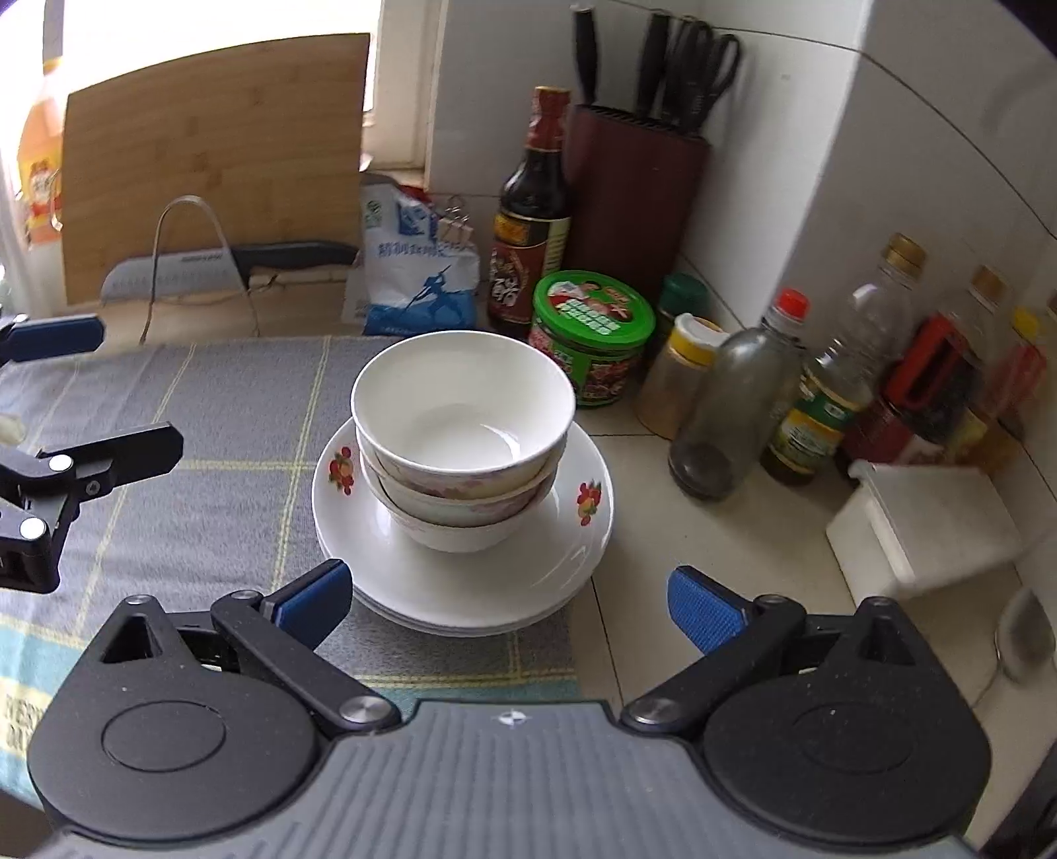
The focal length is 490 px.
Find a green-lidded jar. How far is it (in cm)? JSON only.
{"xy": [592, 323], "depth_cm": 37.8}
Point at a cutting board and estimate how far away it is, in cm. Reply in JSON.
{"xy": [255, 129], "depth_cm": 34.9}
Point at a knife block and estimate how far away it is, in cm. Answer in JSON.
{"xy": [633, 174], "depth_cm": 37.4}
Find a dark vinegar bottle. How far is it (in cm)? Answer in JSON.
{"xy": [534, 201], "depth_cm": 38.7}
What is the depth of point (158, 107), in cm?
29.9
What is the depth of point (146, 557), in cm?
26.1
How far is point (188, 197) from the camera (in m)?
0.349
